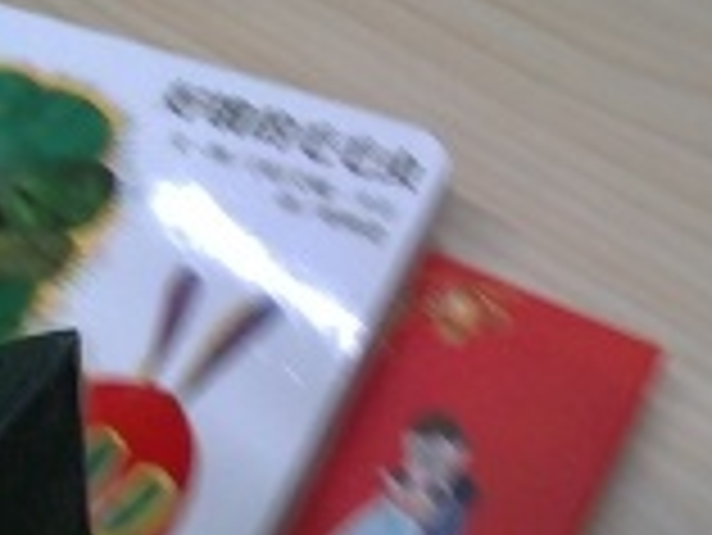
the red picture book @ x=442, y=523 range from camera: 6 in
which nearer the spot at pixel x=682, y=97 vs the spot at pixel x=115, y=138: The spot at pixel x=115, y=138
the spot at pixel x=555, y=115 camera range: 8 in
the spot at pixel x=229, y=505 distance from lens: 6 in
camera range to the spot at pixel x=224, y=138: 7 in
